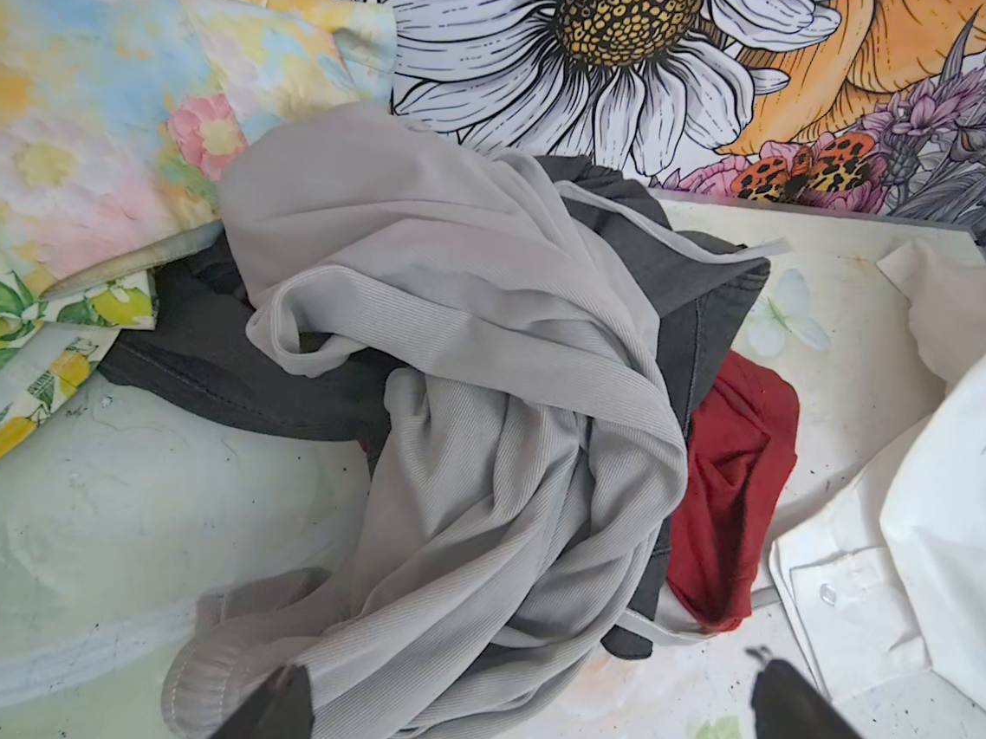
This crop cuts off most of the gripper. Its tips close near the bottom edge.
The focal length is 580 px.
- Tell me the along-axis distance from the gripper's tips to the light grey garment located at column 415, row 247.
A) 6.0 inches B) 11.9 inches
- A
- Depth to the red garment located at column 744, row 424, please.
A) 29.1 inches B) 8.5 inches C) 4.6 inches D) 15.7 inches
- D
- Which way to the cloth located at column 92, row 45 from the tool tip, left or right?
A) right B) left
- B
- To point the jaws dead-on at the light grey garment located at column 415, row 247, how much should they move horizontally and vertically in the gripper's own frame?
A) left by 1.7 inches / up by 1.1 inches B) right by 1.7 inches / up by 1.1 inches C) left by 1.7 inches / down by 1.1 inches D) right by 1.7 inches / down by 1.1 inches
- A
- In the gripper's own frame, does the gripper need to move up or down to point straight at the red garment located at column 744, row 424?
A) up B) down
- B
